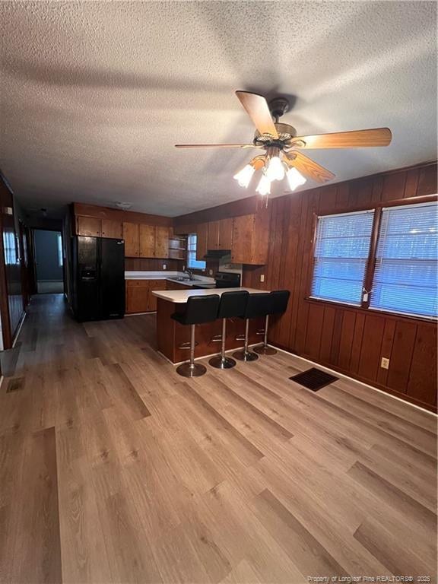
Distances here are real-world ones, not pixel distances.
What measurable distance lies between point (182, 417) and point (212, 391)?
0.53 m

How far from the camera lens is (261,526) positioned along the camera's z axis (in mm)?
1308

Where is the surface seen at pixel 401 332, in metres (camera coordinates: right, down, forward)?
(2.00, 0.45, 2.58)

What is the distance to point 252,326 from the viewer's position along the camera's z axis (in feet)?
12.8

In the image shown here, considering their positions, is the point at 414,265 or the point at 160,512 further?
the point at 414,265

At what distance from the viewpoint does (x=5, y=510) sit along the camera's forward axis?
4.32 feet

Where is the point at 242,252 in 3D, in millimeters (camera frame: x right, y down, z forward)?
(407, -665, 4008)

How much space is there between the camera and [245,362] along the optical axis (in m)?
3.37

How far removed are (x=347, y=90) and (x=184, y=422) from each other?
8.88 ft

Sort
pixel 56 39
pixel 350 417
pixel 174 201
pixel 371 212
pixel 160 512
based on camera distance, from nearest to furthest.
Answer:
pixel 56 39, pixel 160 512, pixel 350 417, pixel 371 212, pixel 174 201

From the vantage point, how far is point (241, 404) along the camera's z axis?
2.41m

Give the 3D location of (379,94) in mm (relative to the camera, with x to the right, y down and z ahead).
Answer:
(987, -1211, 1447)

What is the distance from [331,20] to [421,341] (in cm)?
274

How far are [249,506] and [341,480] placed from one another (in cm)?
68

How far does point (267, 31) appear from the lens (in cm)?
107

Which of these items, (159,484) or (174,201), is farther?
(174,201)

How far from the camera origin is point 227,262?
4.58 m

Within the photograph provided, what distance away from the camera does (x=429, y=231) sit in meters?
2.39

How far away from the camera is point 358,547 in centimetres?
124

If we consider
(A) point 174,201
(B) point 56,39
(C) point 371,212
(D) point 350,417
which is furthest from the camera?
(A) point 174,201

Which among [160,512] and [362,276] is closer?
[160,512]

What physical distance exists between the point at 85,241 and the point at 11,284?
157 centimetres

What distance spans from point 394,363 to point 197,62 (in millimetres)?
3221
